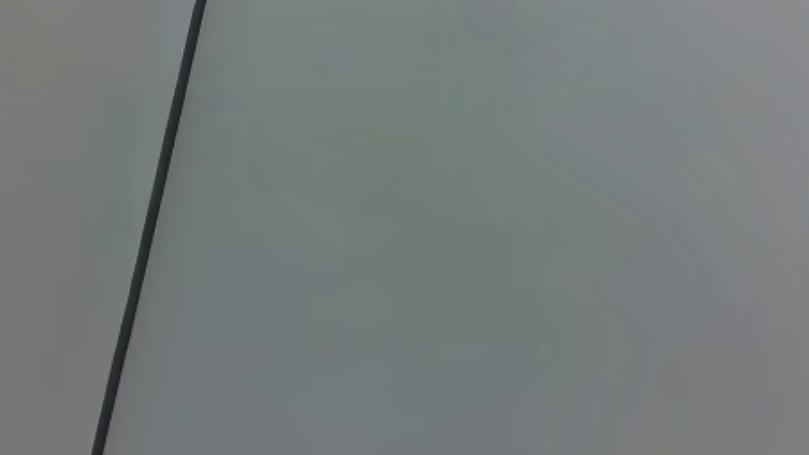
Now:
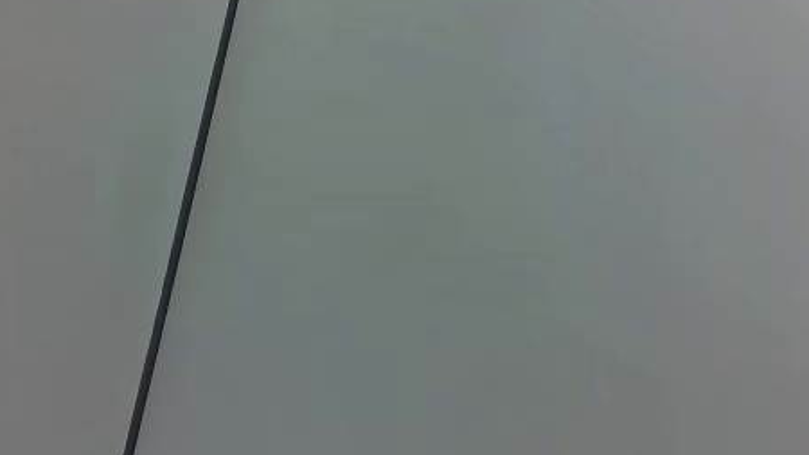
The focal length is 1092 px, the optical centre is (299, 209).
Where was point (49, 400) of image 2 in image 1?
[11, 383]
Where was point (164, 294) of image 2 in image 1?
[138, 266]
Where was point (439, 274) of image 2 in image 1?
[438, 242]
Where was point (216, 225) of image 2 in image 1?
[194, 191]
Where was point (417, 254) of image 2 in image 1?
[414, 221]
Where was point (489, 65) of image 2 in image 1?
[490, 16]
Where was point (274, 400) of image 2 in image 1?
[259, 380]
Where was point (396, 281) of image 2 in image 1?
[391, 250]
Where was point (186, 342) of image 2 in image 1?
[162, 319]
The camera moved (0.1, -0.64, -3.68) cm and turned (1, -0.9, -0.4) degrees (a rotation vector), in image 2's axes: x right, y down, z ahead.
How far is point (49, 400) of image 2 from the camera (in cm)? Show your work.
Same point in image 1: (11, 383)
Lens distortion: small
Corrected for the turn = (11, 383) rotated by (-1, 0.9, 0.4) degrees = (27, 400)
Shift in x = 27 - 49 = -22 px
Pixels from centre = 27 - 299 = -272 px
Depth = (focal length * move right - pixels from centre * move ahead) / shift = (1092 * 0.1 - (-272) * (-3.68)) / (-22) = (109.2 - 1000.96) / (-22) = -891.76 / (-22) = 40.5 cm
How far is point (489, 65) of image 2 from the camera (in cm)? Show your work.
Same point in image 1: (490, 16)
Lens distortion: small
Corrected for the turn = (490, 16) rotated by (-1, 0.9, 0.4) degrees = (508, 36)
Shift in y = 36 - 65 = -29 px
Pixels from centre = 36 - 209 = -173 px
Depth = (focal length * move down - pixels from centre * move ahead) / shift = (1092 * (-0.64) - (-173) * (-3.68)) / (-29) = (-698.88 - 636.64) / (-29) = -1335.52 / (-29) = 46.1 cm
